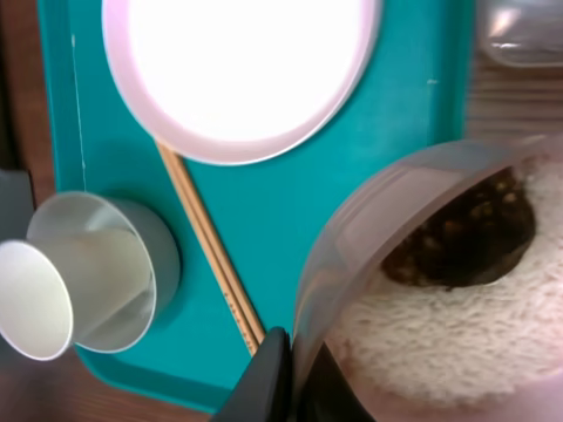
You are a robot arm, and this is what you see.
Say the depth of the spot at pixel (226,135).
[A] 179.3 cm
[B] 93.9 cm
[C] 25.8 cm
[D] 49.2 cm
C
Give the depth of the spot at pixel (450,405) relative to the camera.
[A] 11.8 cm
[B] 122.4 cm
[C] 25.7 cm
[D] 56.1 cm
A
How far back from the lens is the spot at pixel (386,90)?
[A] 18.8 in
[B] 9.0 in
B
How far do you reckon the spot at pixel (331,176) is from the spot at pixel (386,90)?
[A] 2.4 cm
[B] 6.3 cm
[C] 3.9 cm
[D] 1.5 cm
B
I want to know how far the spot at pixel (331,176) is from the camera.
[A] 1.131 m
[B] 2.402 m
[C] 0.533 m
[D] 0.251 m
D
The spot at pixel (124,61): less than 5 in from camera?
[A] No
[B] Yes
A
